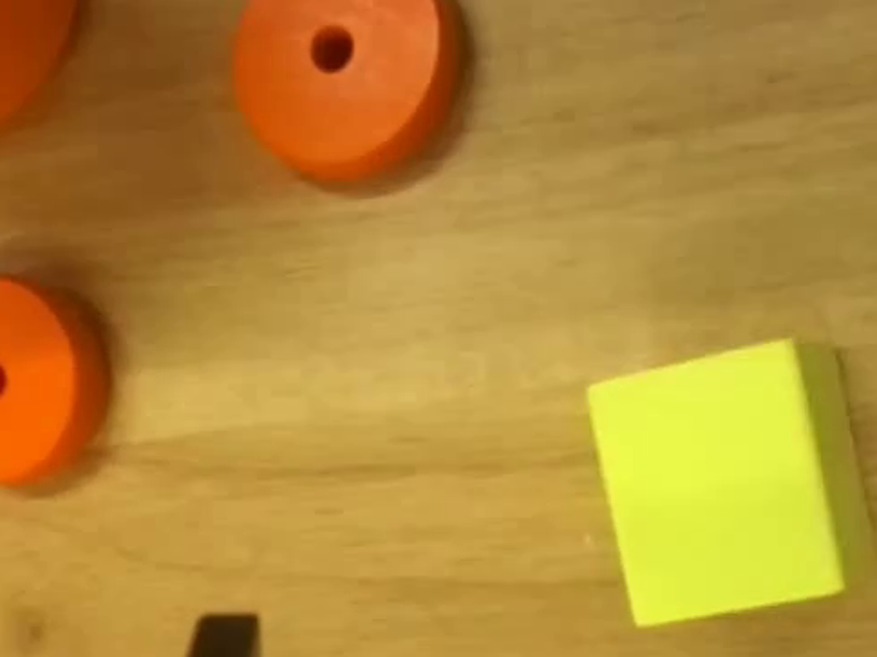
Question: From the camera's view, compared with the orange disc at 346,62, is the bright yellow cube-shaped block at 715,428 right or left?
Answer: right

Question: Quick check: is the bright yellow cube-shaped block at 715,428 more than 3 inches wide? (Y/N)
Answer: N

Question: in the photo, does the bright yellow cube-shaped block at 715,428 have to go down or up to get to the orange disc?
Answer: up

